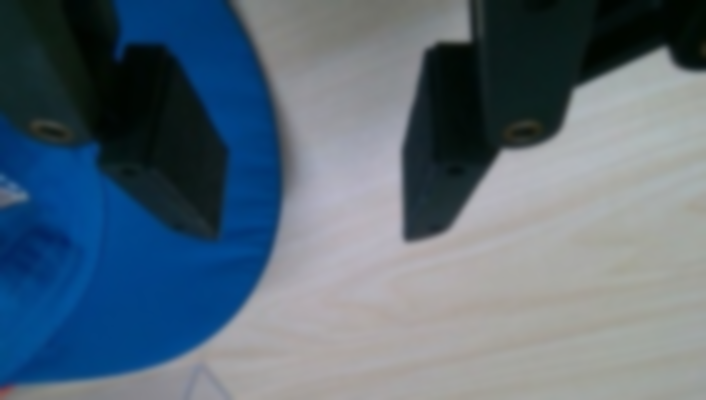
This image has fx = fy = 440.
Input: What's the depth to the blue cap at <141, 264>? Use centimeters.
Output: The camera is separated from the blue cap at <141, 264> by 16.2 cm.
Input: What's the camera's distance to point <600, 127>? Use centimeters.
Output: From the lens, point <600, 127> is about 15.2 cm away.
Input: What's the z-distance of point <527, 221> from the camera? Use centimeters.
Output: The camera sees point <527, 221> at a depth of 17.2 cm.
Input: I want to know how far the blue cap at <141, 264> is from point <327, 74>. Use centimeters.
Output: The 3D distance between the blue cap at <141, 264> and point <327, 74> comes to 9.7 cm.
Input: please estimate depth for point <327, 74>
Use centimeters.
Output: The z-distance from the camera to point <327, 74> is 14.6 cm.
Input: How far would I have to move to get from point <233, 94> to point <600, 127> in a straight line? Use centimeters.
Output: In the real scene, point <233, 94> and point <600, 127> are separated by 12.4 cm, point to point.
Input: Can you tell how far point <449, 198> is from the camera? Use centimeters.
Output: The camera is separated from point <449, 198> by 8.7 cm.
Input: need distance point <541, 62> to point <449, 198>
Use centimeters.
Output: The distance from point <541, 62> to point <449, 198> is 3.4 cm.
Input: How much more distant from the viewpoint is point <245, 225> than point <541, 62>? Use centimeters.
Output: The depth of point <245, 225> exceeds that of point <541, 62> by 9.6 cm.
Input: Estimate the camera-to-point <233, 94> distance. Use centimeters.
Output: From the viewpoint of this photo, point <233, 94> is 14.6 cm away.
